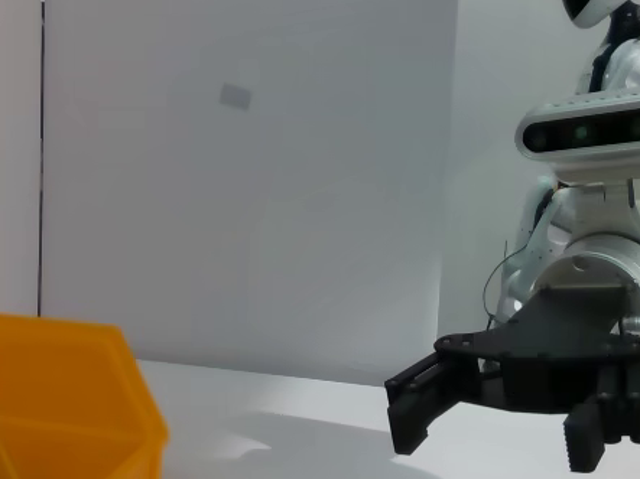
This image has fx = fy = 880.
From where this photo was taken, how far away is the surface at 359,65? Tell me briefly.
It's roughly 81.1 cm from the lens.
The surface at 163,59 and the surface at 6,325: which of them is farther from the lens? Tell me briefly.
The surface at 163,59 lies farther out.
Find which of the surface at 237,284 and the surface at 574,31 lies farther from the camera. Tell me briefly.
The surface at 574,31 is the farther one.
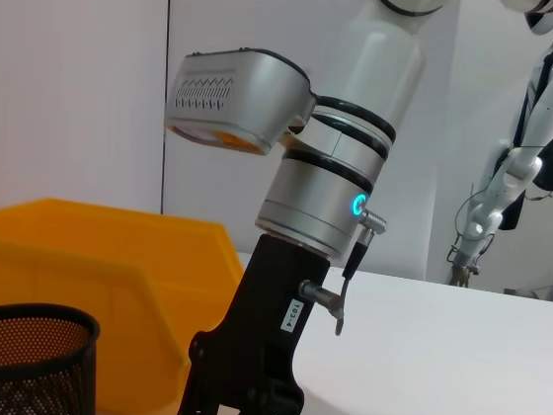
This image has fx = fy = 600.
From where this photo was taken, how far away is the pen holder at 25,373? Tell me briefly.
It's roughly 28.9 cm from the lens.
The surface at 523,65 and the surface at 150,288: which of them is farther from the lens? Tell me briefly.
The surface at 523,65 lies farther out.
Find which of the surface at 441,252 and the surface at 157,97 lies farther from the camera. Tell me briefly.
The surface at 441,252 is the farther one.
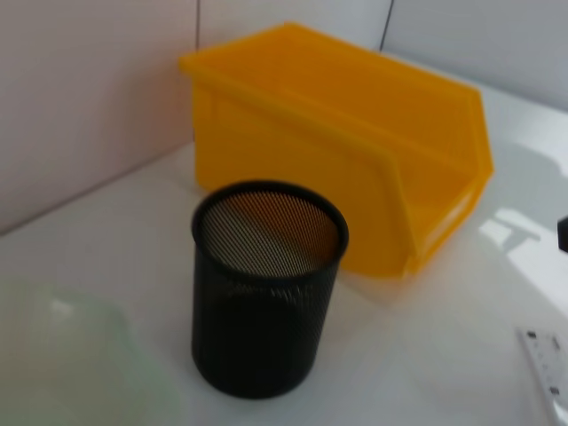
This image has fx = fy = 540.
From where this photo was taken, how far away is the surface at 493,88? Tell me briefly.
It's roughly 79.2 cm from the lens.
The surface at 529,204 and the surface at 382,35: which of them is farther from the lens? Tell me briefly.
The surface at 382,35 lies farther out.
Find which of the surface at 548,111 and the surface at 487,385 lies farther from the camera. Tell me briefly.
The surface at 548,111 is the farther one.
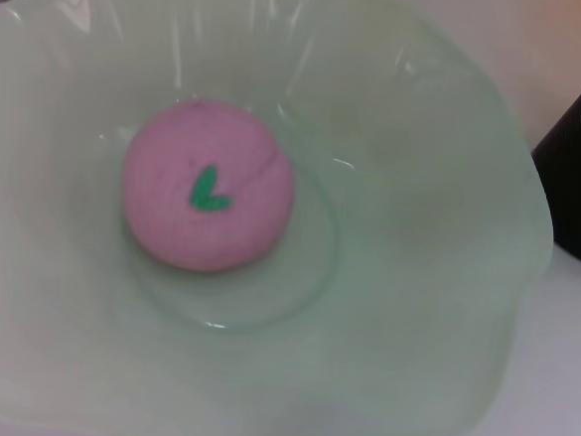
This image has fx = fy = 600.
From where this photo was taken, how far away is the surface at 550,102? Tell me briefly.
It's roughly 32.7 cm from the lens.
The pink peach at 207,200 and the pale green fruit plate at 433,279: which of them is farther from the lens? Tell me briefly.
The pale green fruit plate lies farther out.
Find which of the surface at 183,45 and the surface at 127,345 lies farther from the camera. Tell me briefly.
The surface at 183,45 is the farther one.
